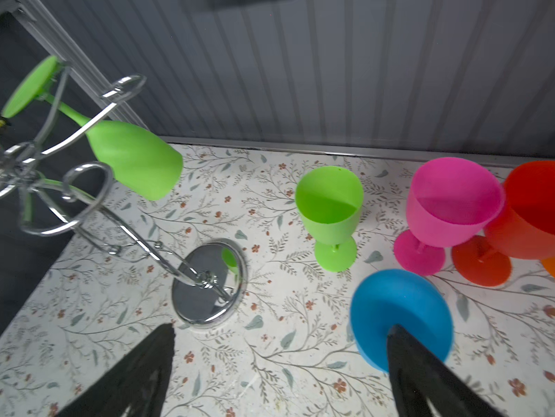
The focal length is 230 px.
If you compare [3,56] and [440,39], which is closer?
[440,39]

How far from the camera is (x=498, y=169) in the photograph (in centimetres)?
41.3

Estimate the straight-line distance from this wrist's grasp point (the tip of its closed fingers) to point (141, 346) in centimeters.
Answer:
4.8

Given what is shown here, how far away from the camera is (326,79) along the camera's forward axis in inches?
17.06

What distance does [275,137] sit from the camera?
0.612 meters

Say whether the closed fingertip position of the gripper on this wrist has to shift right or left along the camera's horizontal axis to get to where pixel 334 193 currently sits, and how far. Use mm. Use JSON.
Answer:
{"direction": "right", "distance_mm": 82}

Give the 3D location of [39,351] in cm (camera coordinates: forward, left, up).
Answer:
(47.6, 47.5, -26.7)

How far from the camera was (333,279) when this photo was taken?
39.8cm

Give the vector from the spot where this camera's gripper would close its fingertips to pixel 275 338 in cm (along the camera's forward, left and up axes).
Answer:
(28.2, 0.3, -14.5)

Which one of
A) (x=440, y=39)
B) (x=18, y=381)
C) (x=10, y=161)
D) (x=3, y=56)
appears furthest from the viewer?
(x=3, y=56)

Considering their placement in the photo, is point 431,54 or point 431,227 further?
point 431,54

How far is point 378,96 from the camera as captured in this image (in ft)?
1.404

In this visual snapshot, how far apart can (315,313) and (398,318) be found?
0.159 m

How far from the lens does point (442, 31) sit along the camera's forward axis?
320 mm

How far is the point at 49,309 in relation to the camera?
520 mm

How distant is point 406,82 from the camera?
392 mm

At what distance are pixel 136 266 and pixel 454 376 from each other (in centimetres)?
57.8

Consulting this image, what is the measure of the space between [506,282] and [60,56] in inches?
38.76

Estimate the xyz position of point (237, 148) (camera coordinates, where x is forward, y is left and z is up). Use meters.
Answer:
(0.621, 0.108, 0.149)

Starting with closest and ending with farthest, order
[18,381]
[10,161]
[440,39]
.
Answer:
[10,161] < [440,39] < [18,381]

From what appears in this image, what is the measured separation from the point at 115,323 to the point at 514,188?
0.653 meters

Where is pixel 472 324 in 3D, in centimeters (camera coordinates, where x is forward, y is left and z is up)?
(32.1, -26.8, -14.9)

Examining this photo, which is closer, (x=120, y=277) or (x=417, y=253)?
(x=417, y=253)

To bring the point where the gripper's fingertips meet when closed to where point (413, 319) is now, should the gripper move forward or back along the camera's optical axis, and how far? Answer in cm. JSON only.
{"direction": "forward", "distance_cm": 14.7}

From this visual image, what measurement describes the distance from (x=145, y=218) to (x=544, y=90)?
0.781 meters

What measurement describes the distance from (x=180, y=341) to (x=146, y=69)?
0.568m

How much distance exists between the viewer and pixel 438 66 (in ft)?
1.173
